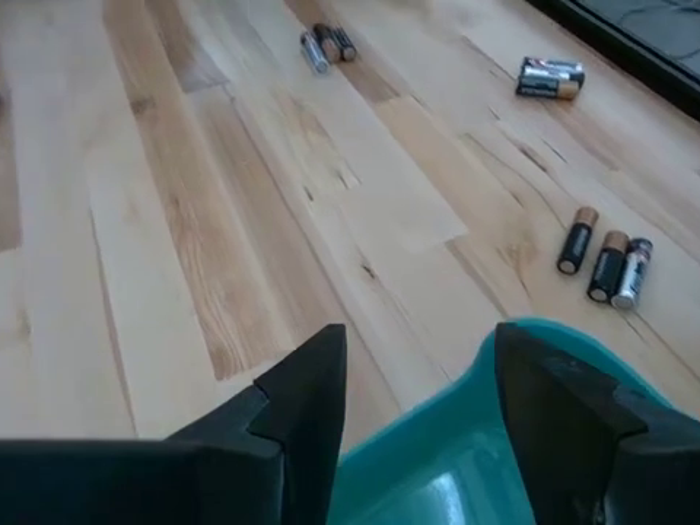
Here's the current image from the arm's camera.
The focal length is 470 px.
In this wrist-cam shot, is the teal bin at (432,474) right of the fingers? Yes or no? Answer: yes
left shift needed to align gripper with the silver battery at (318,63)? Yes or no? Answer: yes
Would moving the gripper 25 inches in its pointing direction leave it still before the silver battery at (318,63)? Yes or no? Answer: no
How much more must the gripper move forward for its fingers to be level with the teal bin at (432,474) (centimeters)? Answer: 7.2 centimeters
